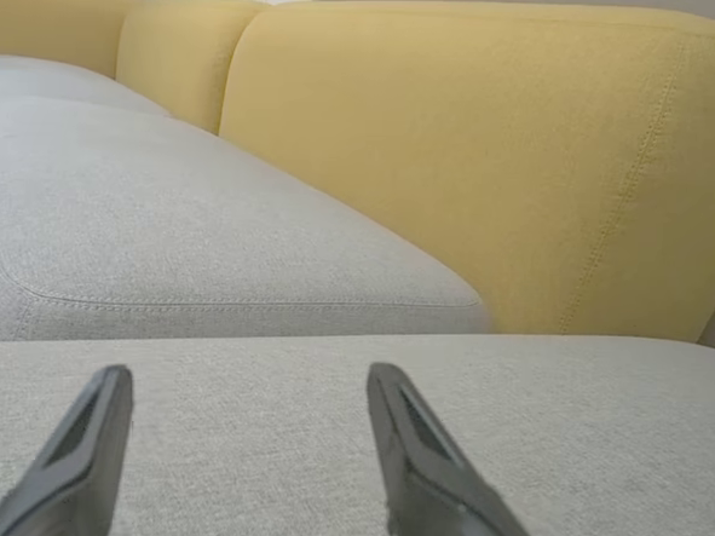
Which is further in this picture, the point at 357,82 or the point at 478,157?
the point at 357,82

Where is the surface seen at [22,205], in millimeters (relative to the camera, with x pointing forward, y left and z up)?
(570, 344, 69)

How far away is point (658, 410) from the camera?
1.304 ft

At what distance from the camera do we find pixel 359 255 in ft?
2.169

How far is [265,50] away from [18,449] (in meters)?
1.299

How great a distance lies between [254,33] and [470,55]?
28.74 inches

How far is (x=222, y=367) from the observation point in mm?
311

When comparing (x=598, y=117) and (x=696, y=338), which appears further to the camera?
(x=696, y=338)

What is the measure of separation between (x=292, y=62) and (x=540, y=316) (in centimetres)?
78.7

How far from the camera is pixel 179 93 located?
1.739m

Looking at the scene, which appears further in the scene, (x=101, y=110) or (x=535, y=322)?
(x=101, y=110)

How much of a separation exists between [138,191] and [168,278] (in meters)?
0.199

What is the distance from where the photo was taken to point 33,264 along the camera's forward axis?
462mm

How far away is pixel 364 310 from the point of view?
23.31 inches

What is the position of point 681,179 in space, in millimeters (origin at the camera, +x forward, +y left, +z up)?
(698, -335, 90)

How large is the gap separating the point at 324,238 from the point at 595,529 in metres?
0.467

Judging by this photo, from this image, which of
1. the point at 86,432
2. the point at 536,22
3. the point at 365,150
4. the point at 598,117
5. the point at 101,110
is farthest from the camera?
the point at 101,110

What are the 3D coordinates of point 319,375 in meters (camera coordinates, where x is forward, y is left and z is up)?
(0.324, 0.021, -0.059)

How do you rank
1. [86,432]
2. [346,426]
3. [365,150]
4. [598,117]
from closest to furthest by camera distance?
[86,432]
[346,426]
[598,117]
[365,150]

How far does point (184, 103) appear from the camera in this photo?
66.86 inches

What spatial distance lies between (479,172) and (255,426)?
0.627 metres

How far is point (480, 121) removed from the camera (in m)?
0.831

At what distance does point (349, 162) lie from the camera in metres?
1.058
